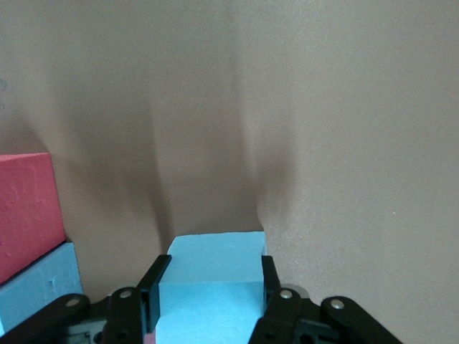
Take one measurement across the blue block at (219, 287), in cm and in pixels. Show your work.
Physical span: about 4.8 cm
Edge pixels: (159, 287), (264, 287)
Apparent span = 264 - 159 = 105 px
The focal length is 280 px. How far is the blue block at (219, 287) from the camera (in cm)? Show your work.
Depth = focal length * physical span / apparent span = 280 * 4.8 / 105 = 12.8 cm
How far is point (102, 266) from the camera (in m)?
0.194
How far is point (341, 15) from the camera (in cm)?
15.4
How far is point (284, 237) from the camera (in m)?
0.182
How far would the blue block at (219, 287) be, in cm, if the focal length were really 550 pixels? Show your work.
Depth = focal length * physical span / apparent span = 550 * 4.8 / 105 = 25.1 cm
